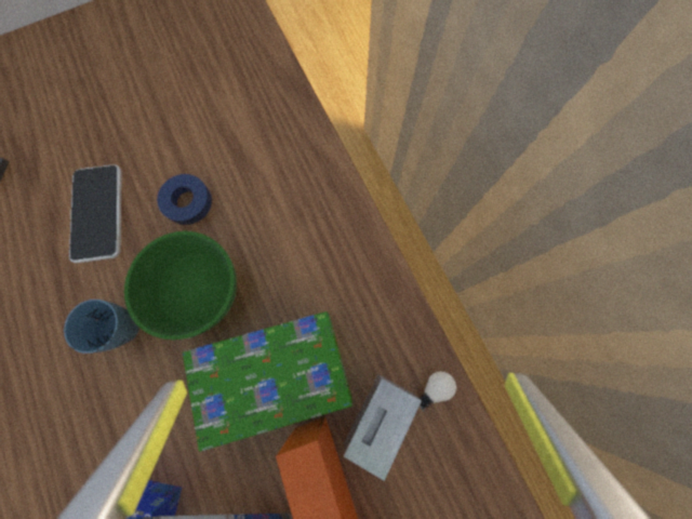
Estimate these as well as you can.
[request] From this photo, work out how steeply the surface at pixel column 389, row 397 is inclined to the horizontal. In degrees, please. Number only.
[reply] 0
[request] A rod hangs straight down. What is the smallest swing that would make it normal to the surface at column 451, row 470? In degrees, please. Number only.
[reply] 0
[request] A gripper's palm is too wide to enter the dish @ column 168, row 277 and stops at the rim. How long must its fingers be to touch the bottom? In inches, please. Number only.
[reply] 2
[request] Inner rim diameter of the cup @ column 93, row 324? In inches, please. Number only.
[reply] 2
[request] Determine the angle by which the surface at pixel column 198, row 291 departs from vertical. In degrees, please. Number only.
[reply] 90
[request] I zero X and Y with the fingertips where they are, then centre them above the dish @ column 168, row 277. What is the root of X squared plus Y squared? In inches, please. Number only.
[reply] 9
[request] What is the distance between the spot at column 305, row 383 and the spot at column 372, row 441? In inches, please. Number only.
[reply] 4
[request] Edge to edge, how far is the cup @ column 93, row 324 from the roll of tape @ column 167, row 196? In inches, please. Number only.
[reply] 5
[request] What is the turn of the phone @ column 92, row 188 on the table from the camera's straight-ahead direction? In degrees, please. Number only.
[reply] 5
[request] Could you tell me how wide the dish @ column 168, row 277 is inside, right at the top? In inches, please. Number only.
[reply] 5
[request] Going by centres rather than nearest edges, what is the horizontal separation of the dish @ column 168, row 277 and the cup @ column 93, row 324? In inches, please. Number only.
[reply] 4
